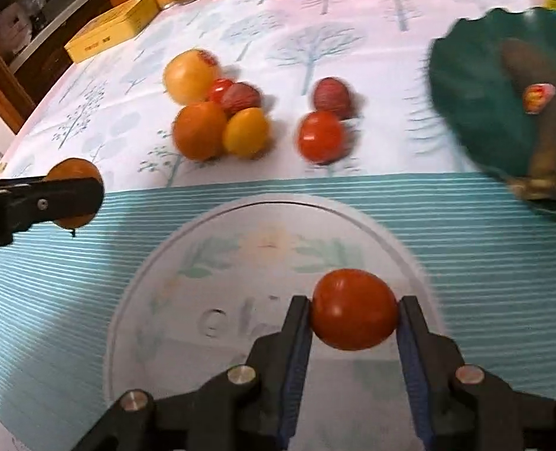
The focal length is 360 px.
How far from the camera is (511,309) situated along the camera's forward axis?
0.473 ft

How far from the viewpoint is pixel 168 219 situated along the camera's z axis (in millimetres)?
252

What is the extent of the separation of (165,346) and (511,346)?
0.611ft

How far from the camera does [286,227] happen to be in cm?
21.4

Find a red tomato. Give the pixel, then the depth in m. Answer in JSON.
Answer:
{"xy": [354, 309], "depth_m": 0.108}

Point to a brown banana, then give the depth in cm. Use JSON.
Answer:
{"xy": [553, 124], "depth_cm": 14.9}

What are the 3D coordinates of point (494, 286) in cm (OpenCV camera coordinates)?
(10.5, 3.2, 15.3)

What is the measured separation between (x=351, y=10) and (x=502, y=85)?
0.686ft

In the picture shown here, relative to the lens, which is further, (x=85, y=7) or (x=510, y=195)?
(x=85, y=7)

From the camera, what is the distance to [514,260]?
0.15 m

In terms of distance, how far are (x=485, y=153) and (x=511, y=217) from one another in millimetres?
39

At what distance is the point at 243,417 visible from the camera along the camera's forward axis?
0.238 feet

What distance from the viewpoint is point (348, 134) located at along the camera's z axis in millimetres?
239

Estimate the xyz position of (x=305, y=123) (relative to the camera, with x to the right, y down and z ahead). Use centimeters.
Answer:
(1.6, -6.4, 22.1)

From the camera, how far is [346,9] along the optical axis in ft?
1.15

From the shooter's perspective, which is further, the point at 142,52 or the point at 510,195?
the point at 142,52

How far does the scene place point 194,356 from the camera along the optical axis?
190 millimetres

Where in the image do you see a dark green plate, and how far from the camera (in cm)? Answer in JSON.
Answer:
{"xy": [477, 83], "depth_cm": 21.5}

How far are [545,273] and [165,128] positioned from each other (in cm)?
31.8

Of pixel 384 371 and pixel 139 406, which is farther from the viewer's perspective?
pixel 384 371
